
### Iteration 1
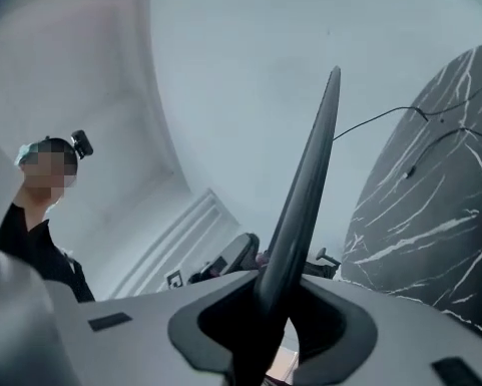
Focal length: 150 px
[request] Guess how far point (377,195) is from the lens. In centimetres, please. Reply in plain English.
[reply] Somewhere near 43.0 centimeters.
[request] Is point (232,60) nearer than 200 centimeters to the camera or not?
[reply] Yes
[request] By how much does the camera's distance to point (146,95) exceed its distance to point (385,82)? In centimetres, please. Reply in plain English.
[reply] Roughly 128.5 centimeters farther from the camera.

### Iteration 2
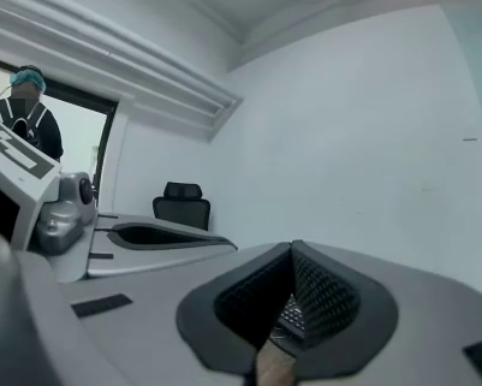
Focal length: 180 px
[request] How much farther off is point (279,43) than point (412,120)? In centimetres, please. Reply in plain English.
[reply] It's 88.2 centimeters deeper.
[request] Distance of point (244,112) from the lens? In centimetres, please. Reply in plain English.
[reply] Somewhere near 171.3 centimeters.
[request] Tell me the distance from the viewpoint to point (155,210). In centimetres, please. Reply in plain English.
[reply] 160.4 centimeters or so.
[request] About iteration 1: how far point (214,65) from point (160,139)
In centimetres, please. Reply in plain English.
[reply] I get 162.0 centimeters.
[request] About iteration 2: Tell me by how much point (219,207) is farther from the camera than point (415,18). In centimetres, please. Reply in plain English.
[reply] My estimate is 142.7 centimeters.
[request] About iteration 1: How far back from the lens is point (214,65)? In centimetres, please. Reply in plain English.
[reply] Depth: 81.0 centimeters.
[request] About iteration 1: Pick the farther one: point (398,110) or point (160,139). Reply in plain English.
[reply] I'd go with point (160,139).
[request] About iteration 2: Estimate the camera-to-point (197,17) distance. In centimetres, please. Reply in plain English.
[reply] Its depth is about 162.3 centimeters.
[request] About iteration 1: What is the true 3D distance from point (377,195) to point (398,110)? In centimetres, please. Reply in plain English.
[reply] Estimated: 40.7 centimeters.
